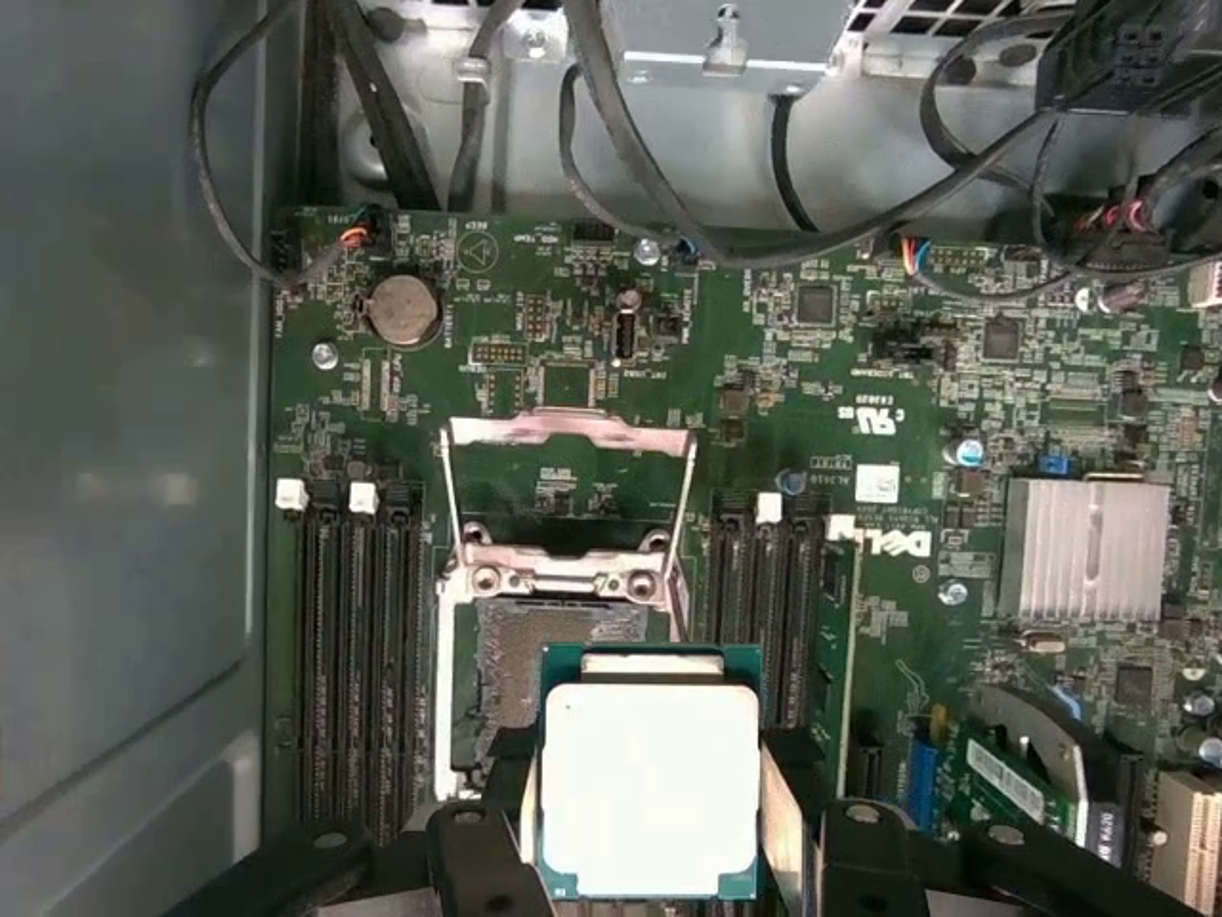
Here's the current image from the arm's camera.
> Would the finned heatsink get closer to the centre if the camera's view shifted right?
yes
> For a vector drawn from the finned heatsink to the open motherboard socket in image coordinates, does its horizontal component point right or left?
left
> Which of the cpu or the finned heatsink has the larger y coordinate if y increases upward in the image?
the finned heatsink
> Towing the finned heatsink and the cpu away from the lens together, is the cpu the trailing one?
yes
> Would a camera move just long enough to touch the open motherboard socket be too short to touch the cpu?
no
